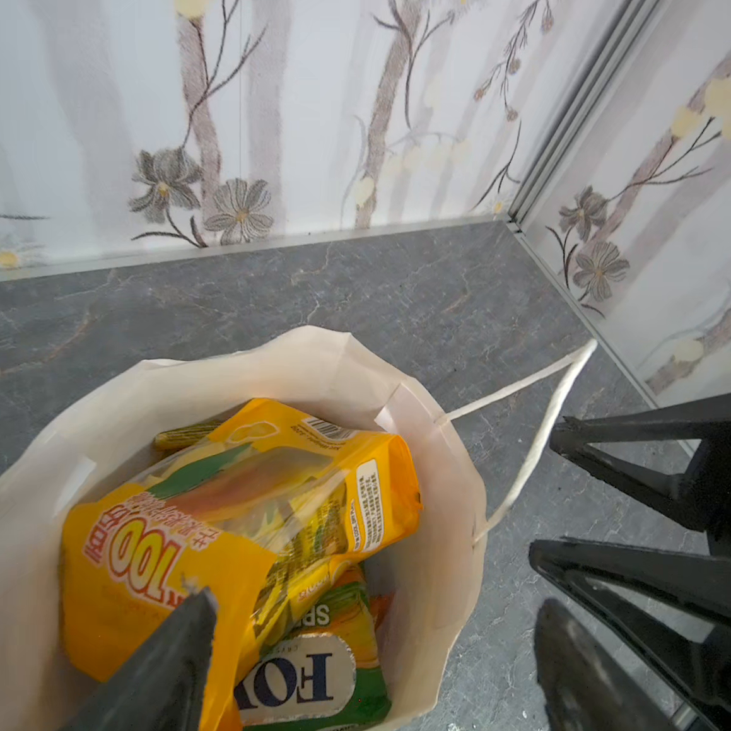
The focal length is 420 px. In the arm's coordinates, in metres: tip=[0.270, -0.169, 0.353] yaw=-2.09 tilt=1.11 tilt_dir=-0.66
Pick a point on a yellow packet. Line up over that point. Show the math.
Yellow packet: at (226, 518)
Going straight down, the gripper lands at: (283, 666)
Error right in the image ≈ -0.039 m
Error up in the image ≈ 0.048 m
Image right, in the arm's axes = (cos(yaw), sin(yaw)) = (cos(-2.09), sin(-2.09)) = (-0.496, -0.868)
Image up, in the arm's axes = (-sin(yaw), cos(yaw)) = (0.868, -0.496)
Move = error right · image right + error up · image up = -0.039 · (-0.496, -0.868) + 0.048 · (0.868, -0.496) = (0.061, 0.010) m
New position = tip + move = (0.270, -0.169) + (0.061, 0.010) = (0.331, -0.159) m
Distance to move = √(0.061² + 0.010²) = 0.062 m
Lined up before the move (within 0.02 m)? 0.062 ≥ 0.02, so no
